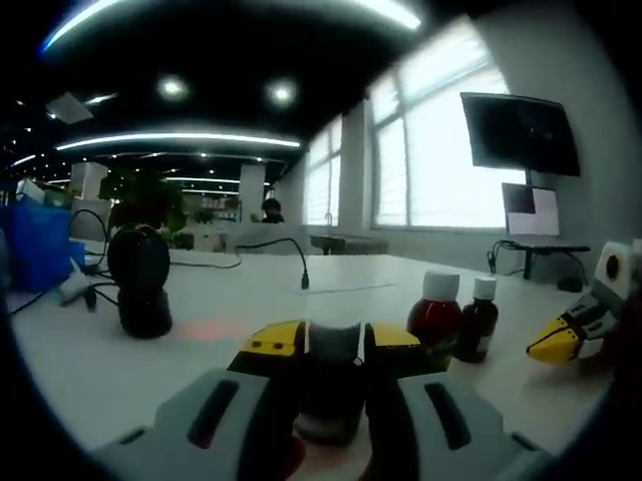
Question: What's the distance from my viewpoint to pixel (392, 85)?
A) 8211 mm
B) 988 mm
C) 4054 mm
D) 2001 mm
Answer: D) 2001 mm

Question: Depth of pixel (335, 178) from the viewer?
A) 3386 mm
B) 6759 mm
C) 9549 mm
D) 4784 mm
Answer: A) 3386 mm

Question: Can you tell if the medicine bottle @ (329, 381) is closer to the camera than the table @ (201, 301)?
A) Yes
B) No
Answer: A) Yes

Question: Tell me how far it is between the medicine bottle @ (329, 381) and pixel (489, 270).
A) 1456 mm
B) 2975 mm
Answer: A) 1456 mm

Question: Say how far the table @ (201, 301) is from pixel (392, 85).
A) 2719 mm
B) 1749 mm
Answer: A) 2719 mm

